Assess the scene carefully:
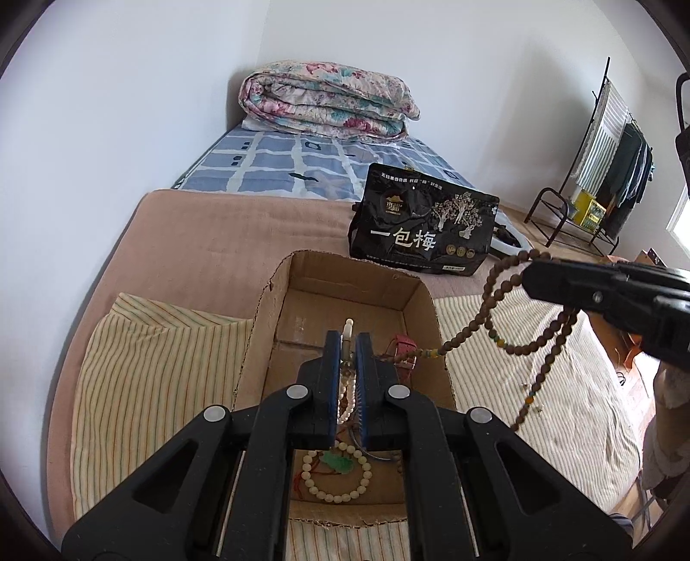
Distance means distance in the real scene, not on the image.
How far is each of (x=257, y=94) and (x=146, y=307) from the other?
904 mm

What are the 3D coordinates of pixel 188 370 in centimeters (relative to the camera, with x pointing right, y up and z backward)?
(-15.6, -9.7, -21.8)

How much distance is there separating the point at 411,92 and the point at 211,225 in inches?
58.17

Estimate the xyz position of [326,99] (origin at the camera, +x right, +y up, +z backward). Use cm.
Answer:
(-7.5, 68.0, -88.7)

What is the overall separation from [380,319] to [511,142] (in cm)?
200.2

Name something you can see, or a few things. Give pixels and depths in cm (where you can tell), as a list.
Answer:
- striped cloth [160, 380]: 19.8 cm
- folded floral quilt [328, 102]: 89.8 cm
- black snack bag [425, 220]: 39.4 cm
- clothes rack [604, 173]
- pink watch strap [406, 345]: 23.7 cm
- green pendant [339, 464]: 18.4 cm

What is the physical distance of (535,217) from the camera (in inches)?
75.80

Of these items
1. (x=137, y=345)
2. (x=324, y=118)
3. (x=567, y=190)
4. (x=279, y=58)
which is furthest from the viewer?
(x=567, y=190)

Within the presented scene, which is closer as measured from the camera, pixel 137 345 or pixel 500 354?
pixel 137 345

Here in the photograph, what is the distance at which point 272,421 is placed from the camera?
0.210 feet

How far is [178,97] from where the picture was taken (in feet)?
1.372

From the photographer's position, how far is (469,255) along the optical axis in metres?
0.415

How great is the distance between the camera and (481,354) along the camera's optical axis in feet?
1.051

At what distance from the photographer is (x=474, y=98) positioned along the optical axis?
132.1cm

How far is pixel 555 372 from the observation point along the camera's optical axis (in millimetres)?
314

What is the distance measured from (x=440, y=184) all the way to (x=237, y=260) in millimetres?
317

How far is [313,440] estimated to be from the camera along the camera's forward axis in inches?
2.61

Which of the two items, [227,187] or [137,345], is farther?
[227,187]
